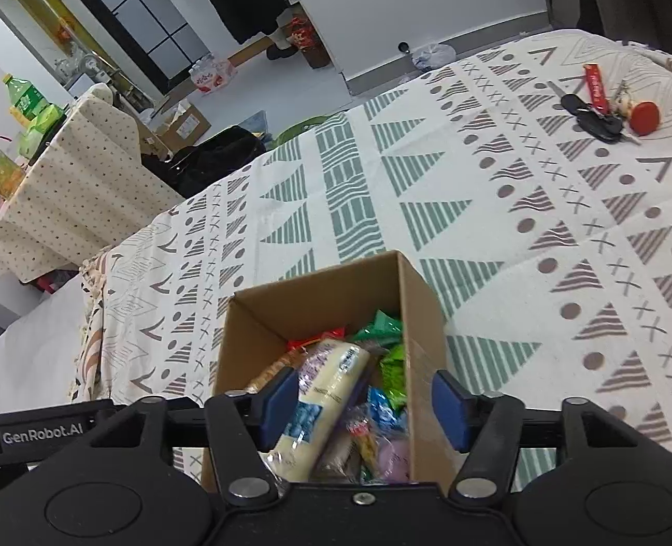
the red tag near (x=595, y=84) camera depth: 0.343 m
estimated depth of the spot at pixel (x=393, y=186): 0.430 m
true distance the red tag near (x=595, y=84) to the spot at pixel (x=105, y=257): 0.904 m
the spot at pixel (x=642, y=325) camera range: 0.227 m
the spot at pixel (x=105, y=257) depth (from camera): 0.722 m
